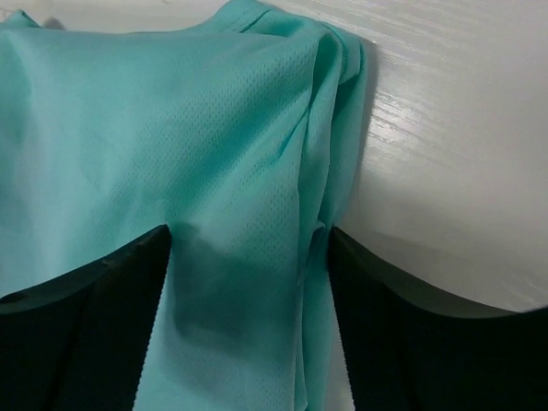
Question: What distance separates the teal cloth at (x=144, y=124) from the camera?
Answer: 5.2 inches.

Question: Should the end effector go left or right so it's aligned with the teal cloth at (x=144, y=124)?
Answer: Left.

